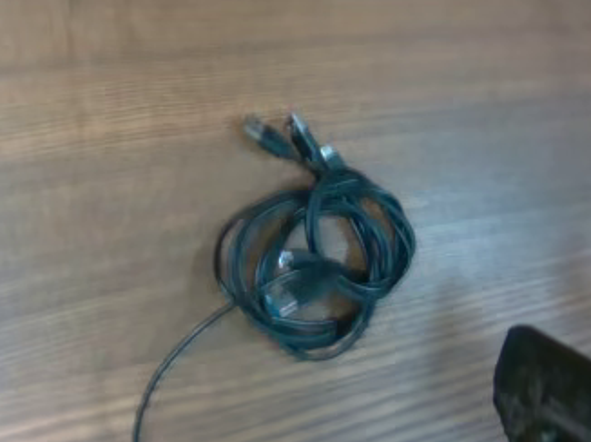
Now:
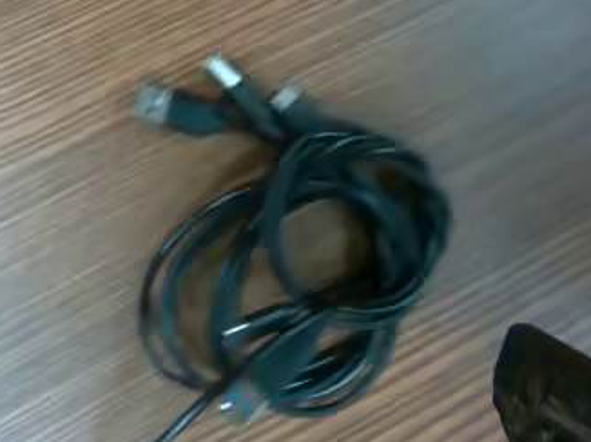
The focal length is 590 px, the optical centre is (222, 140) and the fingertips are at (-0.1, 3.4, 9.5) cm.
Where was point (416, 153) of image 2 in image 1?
[398, 201]
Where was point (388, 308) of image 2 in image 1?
[372, 289]
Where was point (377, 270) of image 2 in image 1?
[368, 269]
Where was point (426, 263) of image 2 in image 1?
[397, 273]
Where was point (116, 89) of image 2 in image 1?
[232, 115]
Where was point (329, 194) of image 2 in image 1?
[344, 214]
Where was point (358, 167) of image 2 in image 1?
[363, 202]
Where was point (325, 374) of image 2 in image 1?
[323, 330]
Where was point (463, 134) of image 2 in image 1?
[427, 206]
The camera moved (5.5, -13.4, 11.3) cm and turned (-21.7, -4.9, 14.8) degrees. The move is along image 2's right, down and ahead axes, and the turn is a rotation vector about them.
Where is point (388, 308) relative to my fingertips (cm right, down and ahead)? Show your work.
In image 1: (372, 289)
Lens distortion: small
Without the rotation = (372, 289) rotated by (21.7, 4.9, -14.8) degrees = (430, 15)
Parallax in y = 15 − 308 = -293 px
Pixels from centre = 15 − 140 = -125 px
Depth = (focal length × move down − pixels from centre × move ahead) / parallax = (590 × (-13.4) − (-125) × 11.3) / (-293) = (-7906 − (-1412.5)) / (-293) = -6493.5 / (-293) = 22.2 cm
Right of the camera = (x − centre x) × depth / focal length = (388 − 222) × 22.2 / 590 = 6.2 cm
Down from the camera = (y − centre y) × depth / focal length = (308 − 140) × 22.2 / 590 = 6.3 cm
Offset = (right, down, depth) − fingertips = (6.2, 6.3, 22.2) − (-0.1, 3.4, 9.5) = (6.3, 2.9, 12.7) cm
Would closing now pinch that exact spot? no
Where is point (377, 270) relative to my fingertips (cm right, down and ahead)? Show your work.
In image 1: (368, 269)
Lens distortion: small
Without the rotation = (368, 269) rotated by (21.7, 4.9, -14.8) degrees = (423, -4)
Parallax in y = -4 − 270 = -274 px
Pixels from centre = -4 − 140 = -144 px
Depth = (focal length × move down − pixels from centre × move ahead) / parallax = (590 × (-13.4) − (-144) × 11.3) / (-274) = (-7906 − (-1627.2)) / (-274) = -6278.8 / (-274) = 22.9 cm
Right of the camera = (x − centre x) × depth / focal length = (377 − 222) × 22.9 / 590 = 6.0 cm
Down from the camera = (y − centre y) × depth / focal length = (270 − 140) × 22.9 / 590 = 5.0 cm
Offset = (right, down, depth) − fingertips = (6.0, 5.0, 22.9) − (-0.1, 3.4, 9.5) = (6.1, 1.6, 13.4) cm
Would closing now pinch that exact spot? no
